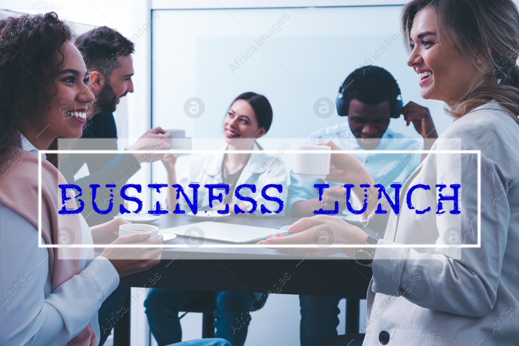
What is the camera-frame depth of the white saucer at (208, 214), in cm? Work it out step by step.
Opposite edges: (186, 214), (230, 213)
Real size parallel to the image plane: about 19.2 cm
Size in pixels = sqrt((230 - 186)^2 + (214 - 213)^2) = 44 px
Focal length: about 360 px
Distance = focal length * real size / size in pixels = 360 * 19.2 / 44 = 157.1 cm
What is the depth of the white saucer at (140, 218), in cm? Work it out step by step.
Opposite edges: (114, 216), (156, 220)
Real size parallel to the image plane: about 16.9 cm
Size in pixels = sqrt((156 - 114)^2 + (220 - 216)^2) = 42 px
Distance = focal length * real size / size in pixels = 360 * 16.9 / 42 = 144.9 cm
